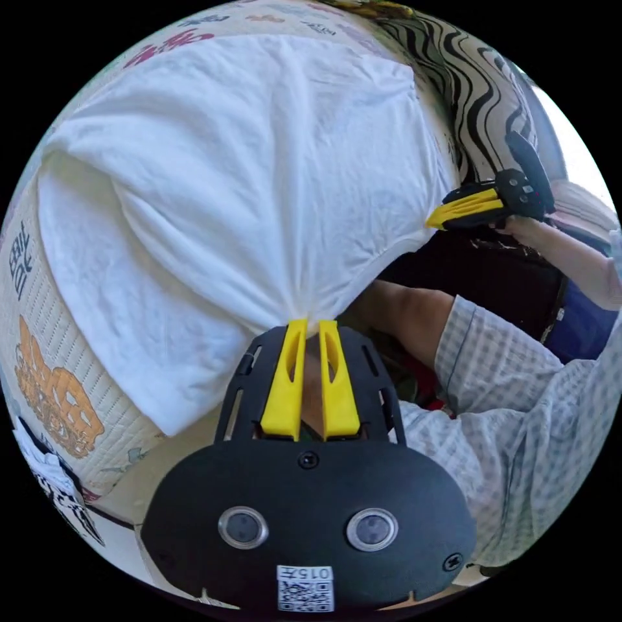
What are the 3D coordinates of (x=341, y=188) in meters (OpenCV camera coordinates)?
(0.031, -0.146, 0.174)

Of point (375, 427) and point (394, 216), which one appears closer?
point (375, 427)

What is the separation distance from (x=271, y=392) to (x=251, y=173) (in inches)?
6.80

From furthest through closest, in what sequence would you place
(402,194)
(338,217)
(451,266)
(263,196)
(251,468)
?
(451,266) > (402,194) > (338,217) > (263,196) > (251,468)

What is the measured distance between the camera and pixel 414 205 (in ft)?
0.79

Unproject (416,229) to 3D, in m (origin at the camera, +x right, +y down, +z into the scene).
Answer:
(0.175, -0.150, 0.259)

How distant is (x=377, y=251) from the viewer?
234 mm

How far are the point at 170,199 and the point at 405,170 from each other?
0.32 m

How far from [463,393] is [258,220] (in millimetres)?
408

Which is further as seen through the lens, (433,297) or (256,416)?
(433,297)

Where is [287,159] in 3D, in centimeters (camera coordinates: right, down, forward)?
(-2.5, -15.4, 13.5)

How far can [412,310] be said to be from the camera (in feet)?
1.25

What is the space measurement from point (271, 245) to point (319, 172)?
0.10 meters

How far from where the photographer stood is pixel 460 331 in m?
0.27

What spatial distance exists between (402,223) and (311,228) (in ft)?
0.53

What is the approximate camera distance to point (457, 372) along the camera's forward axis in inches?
10.51

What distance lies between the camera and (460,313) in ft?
0.92

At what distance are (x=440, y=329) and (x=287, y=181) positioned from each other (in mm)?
361

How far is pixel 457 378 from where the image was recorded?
26.5cm

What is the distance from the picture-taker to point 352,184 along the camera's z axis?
0.18 m

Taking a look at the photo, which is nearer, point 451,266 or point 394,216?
point 394,216

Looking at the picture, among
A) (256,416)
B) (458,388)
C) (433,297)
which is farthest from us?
(433,297)

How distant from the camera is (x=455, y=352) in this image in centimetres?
27.5
